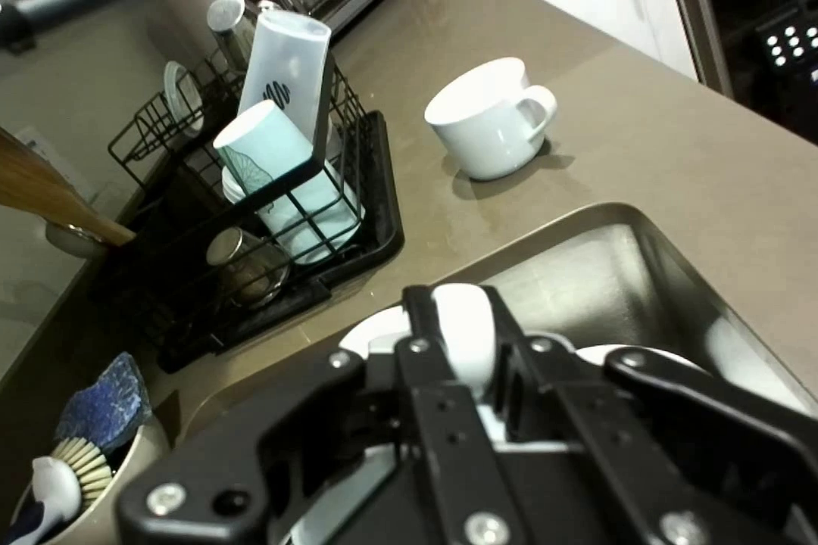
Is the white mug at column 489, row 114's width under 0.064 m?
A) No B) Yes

A

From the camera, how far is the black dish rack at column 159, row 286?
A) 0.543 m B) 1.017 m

A

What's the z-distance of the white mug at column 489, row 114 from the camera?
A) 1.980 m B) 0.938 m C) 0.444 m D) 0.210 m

C

